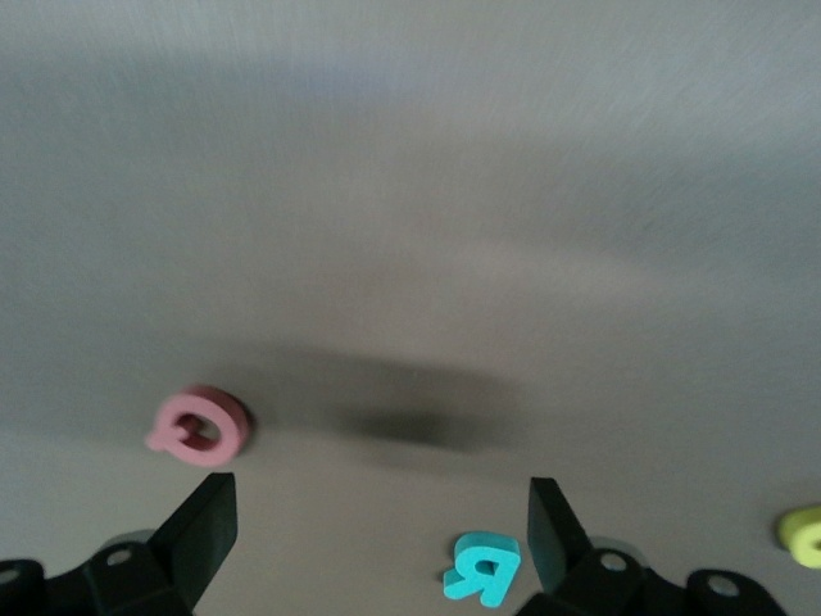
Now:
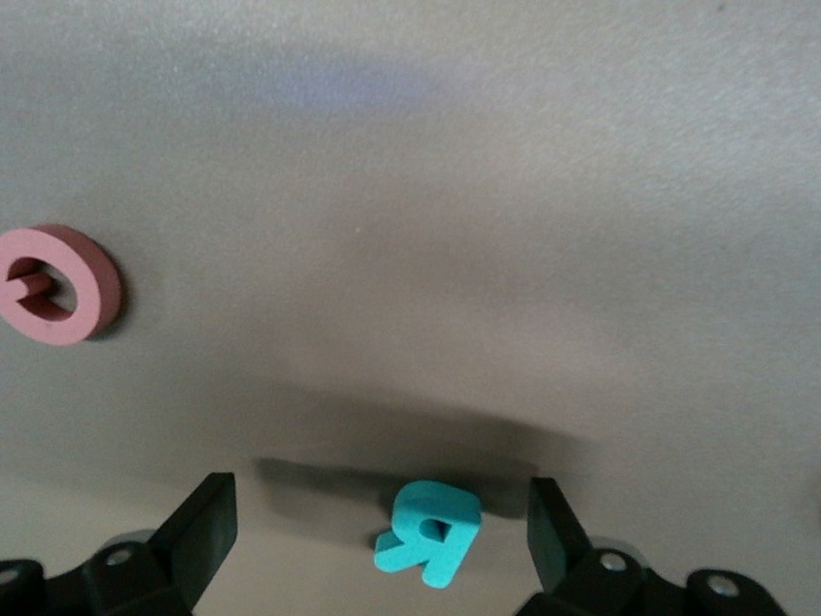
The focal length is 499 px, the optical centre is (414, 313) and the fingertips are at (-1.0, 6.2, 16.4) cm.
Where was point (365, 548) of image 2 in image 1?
[436, 581]
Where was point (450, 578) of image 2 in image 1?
[501, 599]
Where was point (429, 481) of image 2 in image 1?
[478, 532]
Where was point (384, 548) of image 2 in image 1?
[450, 582]
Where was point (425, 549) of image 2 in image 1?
[480, 581]
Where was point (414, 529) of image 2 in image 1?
[472, 568]
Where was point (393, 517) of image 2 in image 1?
[455, 560]
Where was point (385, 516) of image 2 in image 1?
[449, 558]
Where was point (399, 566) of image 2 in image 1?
[462, 595]
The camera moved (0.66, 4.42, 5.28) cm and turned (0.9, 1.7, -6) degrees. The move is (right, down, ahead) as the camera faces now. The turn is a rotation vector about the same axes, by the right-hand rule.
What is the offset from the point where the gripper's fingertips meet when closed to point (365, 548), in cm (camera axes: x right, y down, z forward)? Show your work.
In image 1: (436, 581)
Lens distortion: small
Without the rotation = (436, 581) rotated by (-0.9, -1.7, 6) degrees = (393, 591)
Disparity in y = 591 - 548 = 43 px
Pixels from centre = 591 - 313 = 278 px
Depth = (focal length · move down - pixels from centre · move ahead) / disparity = (499 · 4.42 - 278 · 5.28) / 43 = (2205.58 - 1467.84) / 43 = 737.74 / 43 = 17.2 cm
Right of the camera = (x - centre x) · depth / focal length = (365 - 414) · 17.2 / 499 = -1.7 cm
Down from the camera = (y - centre y) · depth / focal length = (548 - 313) · 17.2 / 499 = 8.1 cm
From the fingertips = (right, down, depth) - fingertips = (-1.7, 8.1, 17.2) - (-1.0, 6.2, 16.4) = (-0.7, 1.9, 0.8) cm
Is that point where the fingertips would close? no
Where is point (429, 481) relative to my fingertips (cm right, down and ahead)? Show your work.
In image 1: (478, 532)
Lens distortion: small
Without the rotation = (478, 532) rotated by (-0.9, -1.7, 6) degrees = (440, 546)
Disparity in y = 546 - 481 = 65 px
Pixels from centre = 546 - 313 = 233 px
Depth = (focal length · move down - pixels from centre · move ahead) / disparity = (499 · 4.42 - 233 · 5.28) / 65 = (2205.58 - 1230.24) / 65 = 975.34 / 65 = 15.0 cm
Right of the camera = (x - centre x) · depth / focal length = (429 - 414) · 15.0 / 499 = 0.5 cm
Down from the camera = (y - centre y) · depth / focal length = (481 - 313) · 15.0 / 499 = 5.1 cm
From the fingertips = (right, down, depth) - fingertips = (0.5, 5.1, 15.0) - (-1.0, 6.2, 16.4) = (1.5, -1.1, -1.4) cm
Is that point where the fingertips would close? maybe
